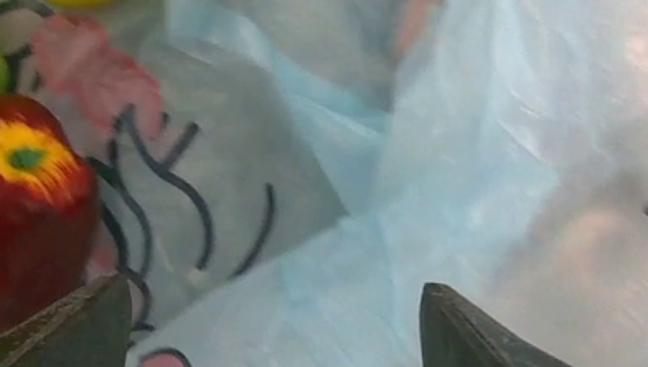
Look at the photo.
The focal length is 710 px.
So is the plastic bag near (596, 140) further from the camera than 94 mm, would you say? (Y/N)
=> Y
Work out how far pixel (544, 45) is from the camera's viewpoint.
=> 209 mm
